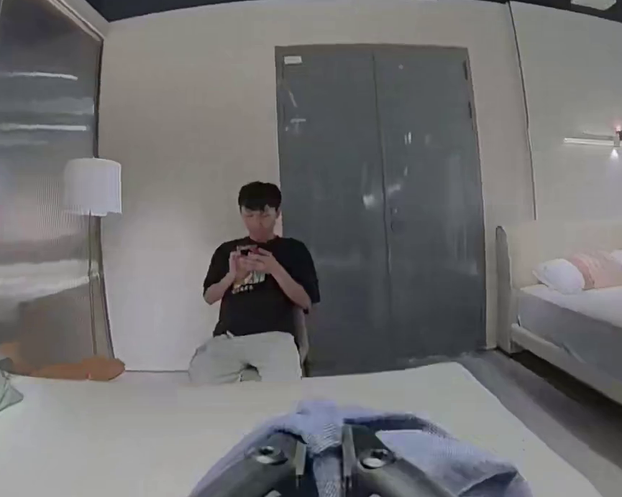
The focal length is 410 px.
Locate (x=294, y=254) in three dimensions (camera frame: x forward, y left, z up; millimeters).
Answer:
(1859, 76, -28)

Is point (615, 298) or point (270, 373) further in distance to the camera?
point (615, 298)

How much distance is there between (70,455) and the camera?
2.526 ft

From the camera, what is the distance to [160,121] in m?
2.78

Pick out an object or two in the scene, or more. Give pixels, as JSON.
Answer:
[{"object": "T-shirt", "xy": [459, 467]}]

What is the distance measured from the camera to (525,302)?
246.4 centimetres

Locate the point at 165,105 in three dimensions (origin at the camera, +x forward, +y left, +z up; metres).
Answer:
(2.778, 1.074, 1.048)

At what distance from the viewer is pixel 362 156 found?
280.0 centimetres

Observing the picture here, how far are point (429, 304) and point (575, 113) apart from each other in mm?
1969

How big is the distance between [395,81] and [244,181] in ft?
4.27

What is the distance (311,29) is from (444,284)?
6.992 ft

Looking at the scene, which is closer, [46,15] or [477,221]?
[46,15]

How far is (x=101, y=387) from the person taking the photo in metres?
1.22

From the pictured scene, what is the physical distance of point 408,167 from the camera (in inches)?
110.20

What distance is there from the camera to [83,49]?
2514 mm

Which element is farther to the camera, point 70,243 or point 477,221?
point 477,221

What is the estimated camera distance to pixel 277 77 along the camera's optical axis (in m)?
2.77

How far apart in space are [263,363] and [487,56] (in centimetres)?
276.2
